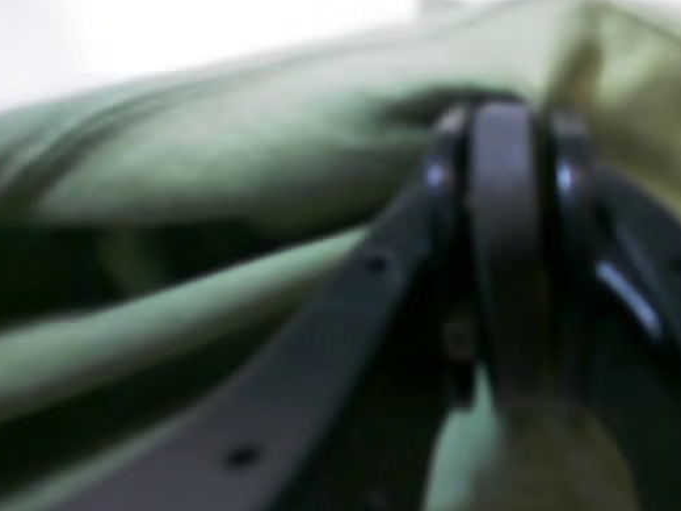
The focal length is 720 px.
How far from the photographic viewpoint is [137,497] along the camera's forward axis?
6.0 centimetres

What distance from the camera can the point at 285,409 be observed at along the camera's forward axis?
0.067 meters

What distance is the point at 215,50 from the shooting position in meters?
0.243

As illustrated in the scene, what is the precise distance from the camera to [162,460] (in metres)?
0.064

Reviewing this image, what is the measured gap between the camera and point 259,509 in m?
0.056

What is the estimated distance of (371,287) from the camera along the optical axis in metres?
0.083

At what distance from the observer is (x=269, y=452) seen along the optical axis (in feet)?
0.205

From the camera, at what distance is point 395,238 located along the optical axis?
0.299 ft
